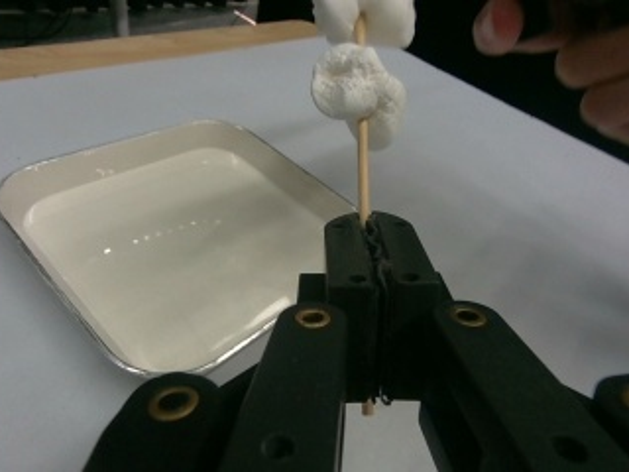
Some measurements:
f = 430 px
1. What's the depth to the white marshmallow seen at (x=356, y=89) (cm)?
10.5 centimeters.
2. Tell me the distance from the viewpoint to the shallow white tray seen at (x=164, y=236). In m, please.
0.228 meters.
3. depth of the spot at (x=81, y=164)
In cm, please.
23.9 centimeters.
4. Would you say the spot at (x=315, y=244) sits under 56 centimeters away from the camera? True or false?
True.
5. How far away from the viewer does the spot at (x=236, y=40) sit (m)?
0.483 meters.
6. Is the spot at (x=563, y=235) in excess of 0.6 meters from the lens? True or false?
False.
